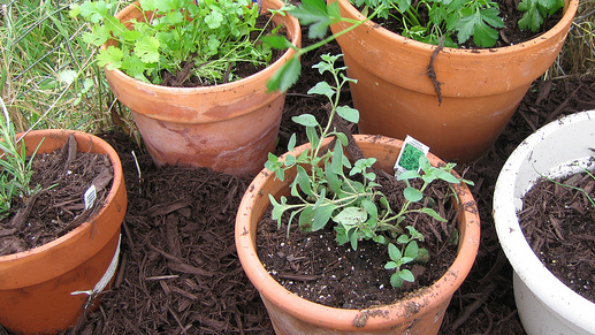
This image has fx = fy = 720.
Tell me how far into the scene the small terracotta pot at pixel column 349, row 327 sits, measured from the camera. 703 millimeters
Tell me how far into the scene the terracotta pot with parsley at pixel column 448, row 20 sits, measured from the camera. 844 millimeters
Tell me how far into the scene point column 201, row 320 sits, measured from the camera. 881 millimeters
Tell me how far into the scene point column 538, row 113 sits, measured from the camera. 1061 millimeters
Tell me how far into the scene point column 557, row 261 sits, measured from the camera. 804 millimeters
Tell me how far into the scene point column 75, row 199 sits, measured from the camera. 853 millimeters
